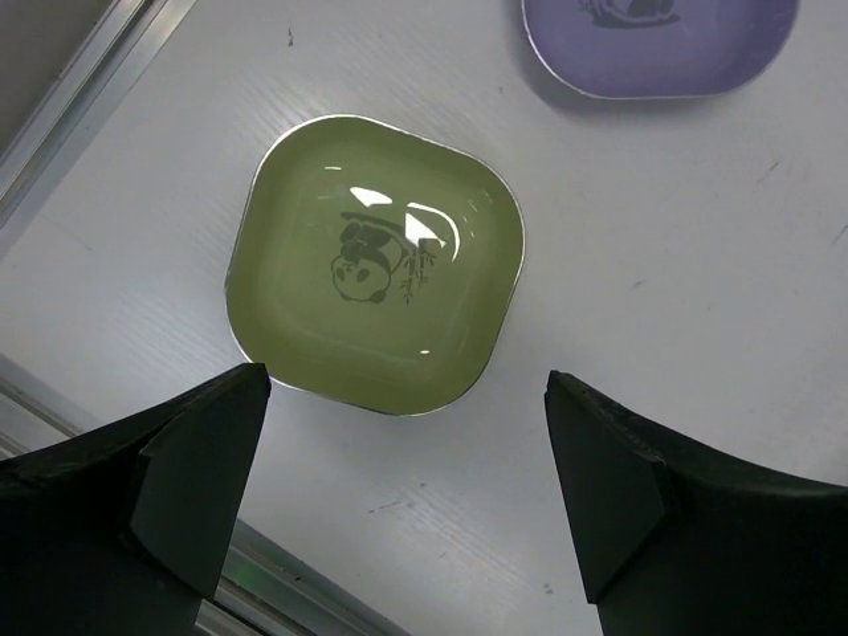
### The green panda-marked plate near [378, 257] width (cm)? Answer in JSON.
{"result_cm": 14.6}

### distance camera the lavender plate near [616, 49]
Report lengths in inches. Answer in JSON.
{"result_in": 11.4}

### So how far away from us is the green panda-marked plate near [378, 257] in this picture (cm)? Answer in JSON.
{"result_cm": 29.9}

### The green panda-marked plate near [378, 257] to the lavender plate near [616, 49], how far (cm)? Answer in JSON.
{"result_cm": 17.8}

